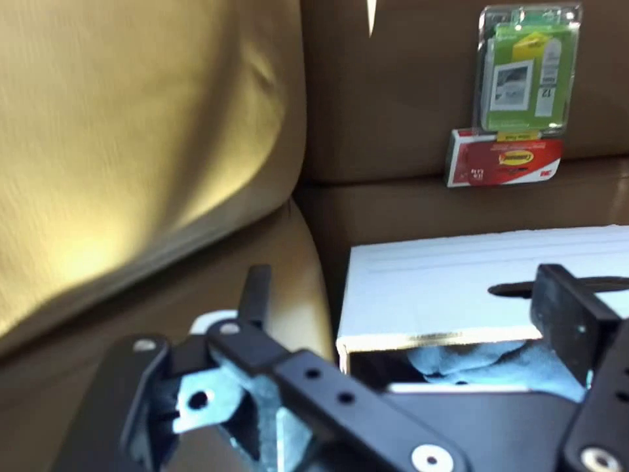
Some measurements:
Tell me how far into the scene the surface at <107, 337> sits, measured from the camera.
Answer: The camera sees the surface at <107, 337> at a depth of 221 millimetres.
Tell me how far into the scene the surface at <401, 153> sits, measured from the camera.
Answer: The camera sees the surface at <401, 153> at a depth of 528 millimetres.
Tell me how far into the scene the red package @ <506, 161> sits, measured from the camera.
Answer: The camera sees the red package @ <506, 161> at a depth of 506 millimetres.
Tell me how far into the scene the green package @ <529, 82> sits, measured from the camera.
Answer: The camera sees the green package @ <529, 82> at a depth of 467 millimetres.
Tell me how far into the scene the surface at <471, 98> sits, measured from the camera.
Answer: The camera sees the surface at <471, 98> at a depth of 500 millimetres.
